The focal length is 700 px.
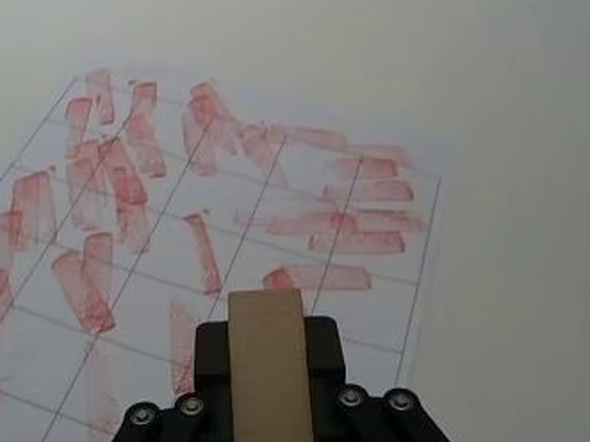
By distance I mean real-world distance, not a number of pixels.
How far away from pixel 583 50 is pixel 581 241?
13.7 cm

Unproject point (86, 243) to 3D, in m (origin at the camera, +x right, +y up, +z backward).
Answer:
(-0.090, -0.009, -0.300)

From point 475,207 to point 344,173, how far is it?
0.062 meters

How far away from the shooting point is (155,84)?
1.182 feet

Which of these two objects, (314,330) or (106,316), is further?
(106,316)

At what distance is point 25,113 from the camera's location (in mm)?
341

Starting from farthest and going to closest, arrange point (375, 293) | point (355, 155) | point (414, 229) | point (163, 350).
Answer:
1. point (355, 155)
2. point (414, 229)
3. point (375, 293)
4. point (163, 350)

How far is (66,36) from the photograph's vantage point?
37.6 cm

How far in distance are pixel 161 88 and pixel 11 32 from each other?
96mm

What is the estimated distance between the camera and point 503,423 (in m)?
0.273

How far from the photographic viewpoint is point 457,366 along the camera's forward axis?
0.934ft

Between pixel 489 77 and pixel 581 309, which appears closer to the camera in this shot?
pixel 581 309

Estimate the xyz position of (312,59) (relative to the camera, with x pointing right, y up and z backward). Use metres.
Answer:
(0.009, 0.089, -0.382)

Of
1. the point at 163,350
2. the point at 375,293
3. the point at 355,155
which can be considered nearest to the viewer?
the point at 163,350

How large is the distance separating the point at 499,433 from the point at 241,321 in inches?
6.10

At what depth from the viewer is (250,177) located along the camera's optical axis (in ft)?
1.084

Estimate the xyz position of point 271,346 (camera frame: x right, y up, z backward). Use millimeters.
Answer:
(-5, -27, -153)

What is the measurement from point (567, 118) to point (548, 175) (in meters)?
0.044

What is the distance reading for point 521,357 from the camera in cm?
28.9

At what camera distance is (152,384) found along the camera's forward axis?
0.878 ft

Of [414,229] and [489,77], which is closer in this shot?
[414,229]

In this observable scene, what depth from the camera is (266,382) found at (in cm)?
14.9

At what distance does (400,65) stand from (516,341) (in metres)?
0.165
